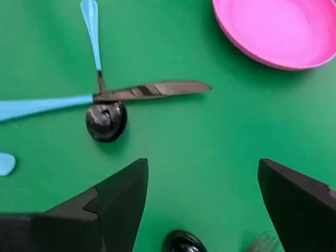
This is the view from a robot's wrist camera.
[INFO] wrist-cam vertical offset from the gripper axis to the dark knife at (154, 89): up by 0.7 cm
[INFO] tool-frame up/down offset to the plate at (280, 31): up by 7.0 cm
[INFO] fingertip approach offset of the dark knife at (154, 89): 15.5 cm
[INFO] sideways move to the plate at (280, 31): right by 13.0 cm
[INFO] axial distance tip to the plate at (280, 31): 26.1 cm
